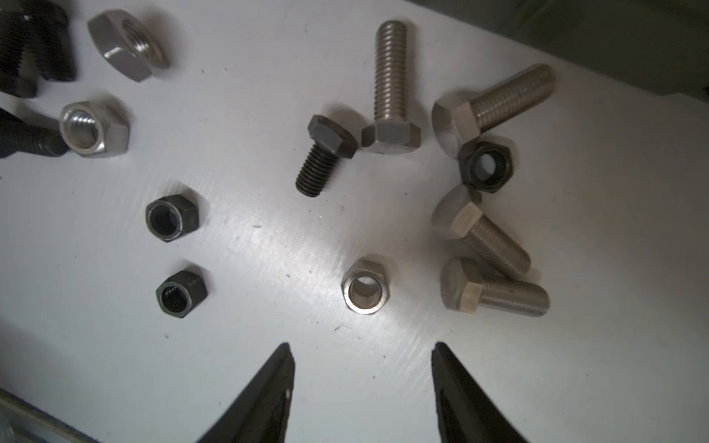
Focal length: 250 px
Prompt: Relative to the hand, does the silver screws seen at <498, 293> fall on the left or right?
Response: For the silver screws seen at <498, 293>, it's right.

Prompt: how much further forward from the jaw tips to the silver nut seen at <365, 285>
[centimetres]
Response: Around 4.5 cm forward.

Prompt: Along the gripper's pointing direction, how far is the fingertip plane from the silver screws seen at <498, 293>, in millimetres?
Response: 31 mm from the fingertips.

